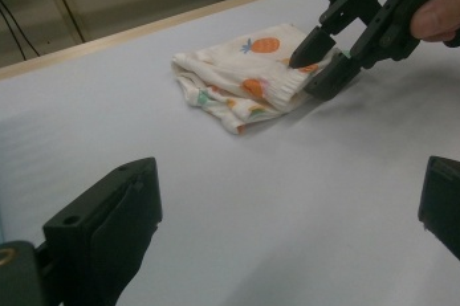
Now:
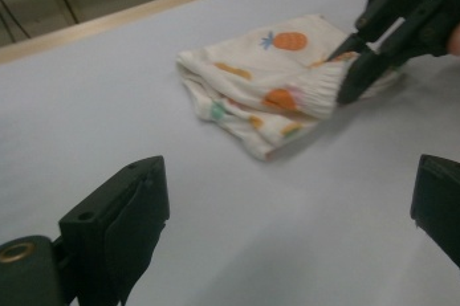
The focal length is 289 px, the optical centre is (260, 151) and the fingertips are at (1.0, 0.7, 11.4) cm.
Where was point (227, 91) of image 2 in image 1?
[213, 79]
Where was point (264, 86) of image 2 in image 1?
[243, 75]
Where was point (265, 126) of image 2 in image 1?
[238, 106]
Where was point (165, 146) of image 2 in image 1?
[160, 134]
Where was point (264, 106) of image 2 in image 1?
[241, 91]
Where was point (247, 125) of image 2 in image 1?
[225, 106]
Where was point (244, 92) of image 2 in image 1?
[226, 79]
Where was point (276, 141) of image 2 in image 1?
[244, 116]
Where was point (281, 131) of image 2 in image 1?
[249, 109]
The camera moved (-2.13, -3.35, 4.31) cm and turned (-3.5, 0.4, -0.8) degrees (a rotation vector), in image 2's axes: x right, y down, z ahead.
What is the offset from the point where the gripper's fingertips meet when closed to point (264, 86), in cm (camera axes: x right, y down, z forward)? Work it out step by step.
Same point in image 1: (243, 75)
Lens distortion: small
Without the rotation = (243, 75) rotated by (3.5, -0.4, 0.8) degrees = (242, 56)
Shift in y = 56 − 86 = -30 px
Pixels from centre = 56 − 151 = -95 px
Depth = (focal length × move down − pixels from centre × move ahead) ÷ shift = (289 × (-3.35) − (-95) × 4.31) ÷ (-30) = (-968.15 − (-409.45)) ÷ (-30) = -558.7 ÷ (-30) = 18.6 cm
Right of the camera = (x − centre x) × depth ÷ focal length = (264 − 260) × 18.6 ÷ 289 = 0.3 cm
Down from the camera = (y − centre y) × depth ÷ focal length = (86 − 151) × 18.6 ÷ 289 = -4.2 cm
From the fingertips = (right, down, depth) − fingertips = (0.3, -4.2, 18.6) − (1.0, 0.7, 11.4) = (-0.7, -4.9, 7.2) cm
Is that point where the fingertips would close? no
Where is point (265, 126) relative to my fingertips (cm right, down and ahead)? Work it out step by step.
Same point in image 1: (238, 106)
Lens distortion: small
Without the rotation = (238, 106) rotated by (3.5, -0.4, 0.8) degrees = (236, 87)
Shift in y = 87 − 126 = -39 px
Pixels from centre = 87 − 151 = -64 px
Depth = (focal length × move down − pixels from centre × move ahead) ÷ shift = (289 × (-3.35) − (-64) × 4.31) ÷ (-39) = (-968.15 − (-275.84)) ÷ (-39) = -692.31 ÷ (-39) = 17.8 cm
Right of the camera = (x − centre x) × depth ÷ focal length = (265 − 260) × 17.8 ÷ 289 = 0.3 cm
Down from the camera = (y − centre y) × depth ÷ focal length = (126 − 151) × 17.8 ÷ 289 = -1.5 cm
From the fingertips = (right, down, depth) − fingertips = (0.3, -1.5, 17.8) − (1.0, 0.7, 11.4) = (-0.7, -2.2, 6.4) cm
Is that point where the fingertips would close? no
